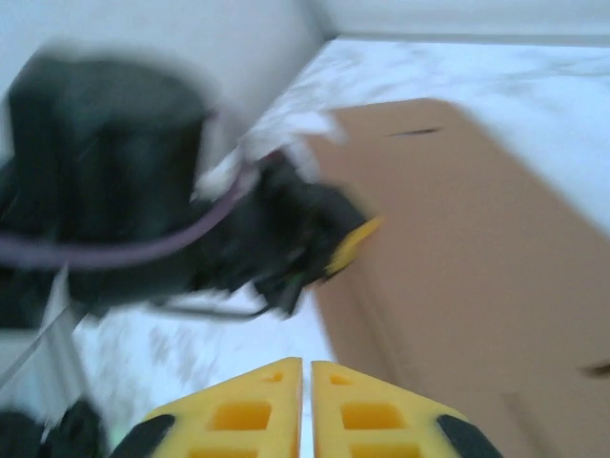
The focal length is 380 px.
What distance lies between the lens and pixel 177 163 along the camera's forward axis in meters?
0.139

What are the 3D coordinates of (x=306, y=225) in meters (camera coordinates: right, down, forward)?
(0.001, -0.004, 0.218)

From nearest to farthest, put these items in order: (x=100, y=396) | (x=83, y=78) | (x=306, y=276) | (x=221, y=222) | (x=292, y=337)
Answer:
(x=83, y=78) < (x=221, y=222) < (x=306, y=276) < (x=292, y=337) < (x=100, y=396)

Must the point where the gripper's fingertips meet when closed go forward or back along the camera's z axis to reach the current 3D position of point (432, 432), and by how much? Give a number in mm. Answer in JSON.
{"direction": "back", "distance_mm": 34}

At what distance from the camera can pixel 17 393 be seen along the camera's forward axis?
0.593 m

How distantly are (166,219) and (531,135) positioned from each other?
39.8cm

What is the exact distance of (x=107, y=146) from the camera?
12.6 centimetres

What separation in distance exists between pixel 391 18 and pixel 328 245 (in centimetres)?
56.2

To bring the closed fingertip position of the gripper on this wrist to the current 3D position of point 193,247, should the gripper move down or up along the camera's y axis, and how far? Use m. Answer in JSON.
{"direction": "up", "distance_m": 0.028}

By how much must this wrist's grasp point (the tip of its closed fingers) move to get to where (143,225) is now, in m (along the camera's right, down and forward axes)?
(-0.066, -0.039, 0.057)

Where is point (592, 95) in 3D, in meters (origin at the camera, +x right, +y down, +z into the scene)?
(0.298, -0.141, 0.386)

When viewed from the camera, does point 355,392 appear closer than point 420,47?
Yes

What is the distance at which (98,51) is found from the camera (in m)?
0.542

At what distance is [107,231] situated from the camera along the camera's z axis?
0.150m

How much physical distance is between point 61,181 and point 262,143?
1.722ft

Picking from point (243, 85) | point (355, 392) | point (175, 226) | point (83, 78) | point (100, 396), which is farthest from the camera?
point (243, 85)

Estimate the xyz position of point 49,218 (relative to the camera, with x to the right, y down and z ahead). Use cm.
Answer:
(-9.9, -0.5, 14.4)

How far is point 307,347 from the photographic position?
391mm

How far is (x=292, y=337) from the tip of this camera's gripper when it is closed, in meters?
0.324

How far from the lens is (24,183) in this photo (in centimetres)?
13.5

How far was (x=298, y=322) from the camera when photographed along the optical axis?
41.2 cm

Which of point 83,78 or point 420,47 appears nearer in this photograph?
point 83,78

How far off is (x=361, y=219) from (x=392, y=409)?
7.54 inches

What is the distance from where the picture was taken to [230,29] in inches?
25.80

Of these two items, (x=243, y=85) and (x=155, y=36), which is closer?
(x=155, y=36)

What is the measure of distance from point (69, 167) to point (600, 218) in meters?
0.387

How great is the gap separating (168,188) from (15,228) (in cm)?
6.2
